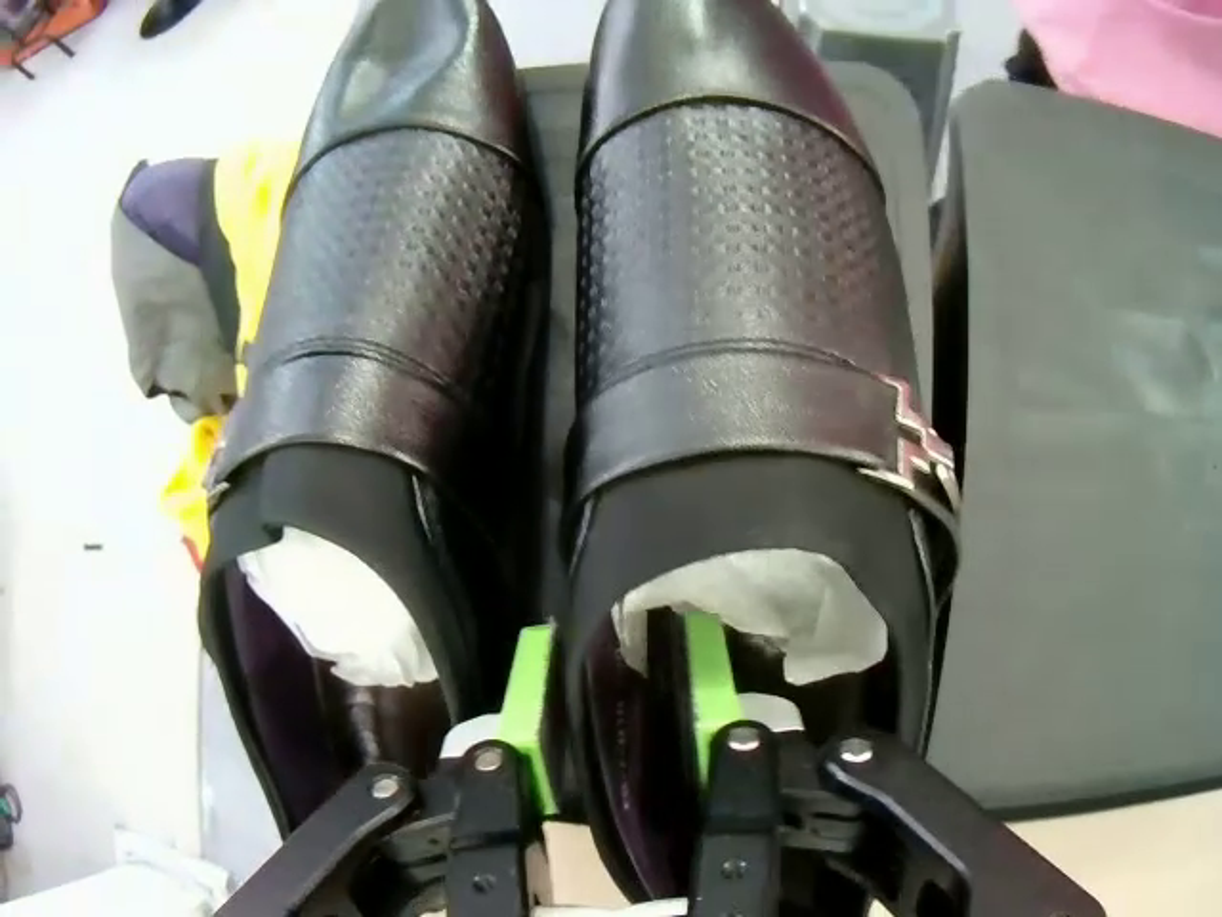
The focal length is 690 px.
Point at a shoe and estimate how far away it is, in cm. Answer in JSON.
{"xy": [760, 486], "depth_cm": 11.0}
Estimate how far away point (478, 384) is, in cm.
15.2
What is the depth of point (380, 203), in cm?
15.6
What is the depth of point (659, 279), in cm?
13.8
